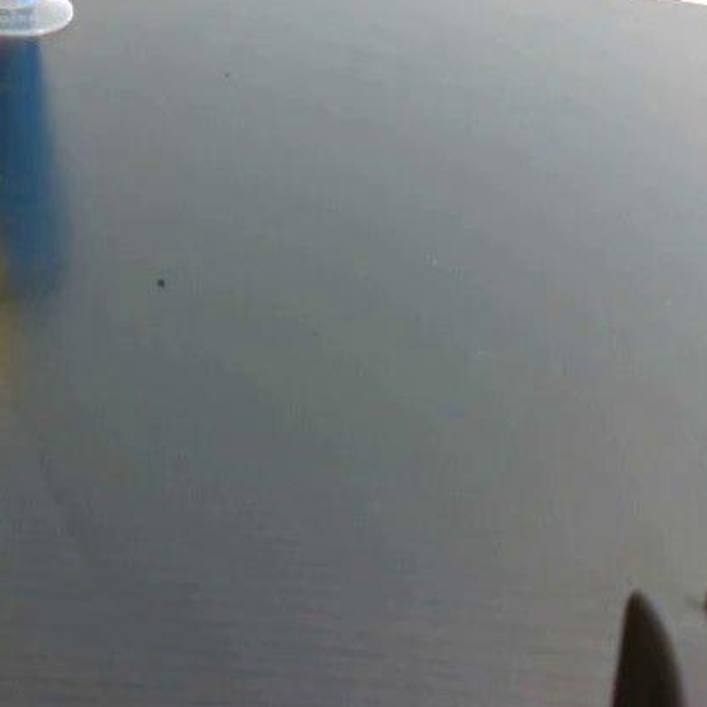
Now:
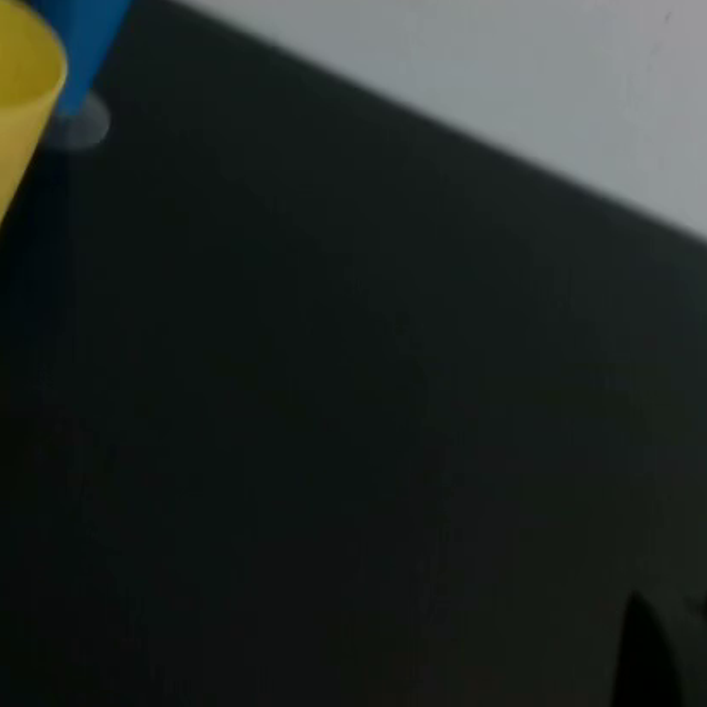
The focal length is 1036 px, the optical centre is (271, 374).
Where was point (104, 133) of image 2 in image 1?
[69, 18]
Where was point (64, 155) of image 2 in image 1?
[32, 41]
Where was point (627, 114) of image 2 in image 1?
out of view
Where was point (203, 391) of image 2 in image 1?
[252, 197]
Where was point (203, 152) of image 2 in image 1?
[180, 15]
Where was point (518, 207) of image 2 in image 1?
[530, 6]
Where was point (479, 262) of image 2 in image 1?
[508, 53]
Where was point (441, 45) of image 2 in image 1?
out of view
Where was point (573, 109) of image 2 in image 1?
out of view
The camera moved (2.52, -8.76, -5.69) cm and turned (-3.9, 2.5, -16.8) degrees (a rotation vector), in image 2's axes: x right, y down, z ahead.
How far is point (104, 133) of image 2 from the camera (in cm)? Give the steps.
Match in image 1: (69, 18)
Lens distortion: small
Without the rotation = (69, 18) rotated by (3.9, -2.5, 16.8) degrees = (142, -117)
Disparity in y = -117 - 133 = -250 px
Pixels from centre = -117 - 374 = -491 px
Depth = (focal length · move down - pixels from centre · move ahead) / disparity = (1036 · (-8.76) - (-491) · (-5.69)) / (-250) = (-9075.36 - 2793.79) / (-250) = -11869.15 / (-250) = 47.5 cm
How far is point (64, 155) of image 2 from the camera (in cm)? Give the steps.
Match in image 1: (32, 41)
Lens distortion: small
Without the rotation = (32, 41) rotated by (3.9, -2.5, 16.8) degrees = (99, -105)
Disparity in y = -105 - 155 = -260 px
Pixels from centre = -105 - 374 = -479 px
Depth = (focal length · move down - pixels from centre · move ahead) / disparity = (1036 · (-8.76) - (-479) · (-5.69)) / (-260) = (-9075.36 - 2725.51) / (-260) = -11800.87 / (-260) = 45.4 cm
